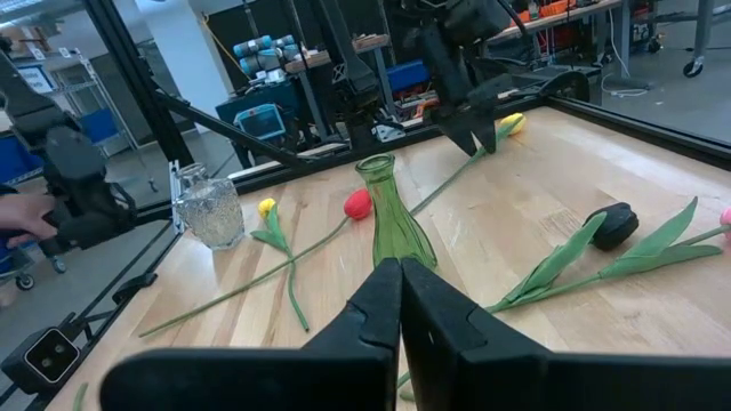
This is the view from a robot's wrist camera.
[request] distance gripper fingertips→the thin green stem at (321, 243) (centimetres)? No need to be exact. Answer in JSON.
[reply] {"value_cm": 38}
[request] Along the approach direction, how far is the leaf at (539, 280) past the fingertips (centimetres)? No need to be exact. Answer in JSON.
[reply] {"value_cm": 17}
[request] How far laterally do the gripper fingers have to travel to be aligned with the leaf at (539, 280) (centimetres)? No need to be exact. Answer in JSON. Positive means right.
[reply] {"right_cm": 13}
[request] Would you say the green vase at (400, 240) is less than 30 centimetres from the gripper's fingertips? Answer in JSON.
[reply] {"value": true}
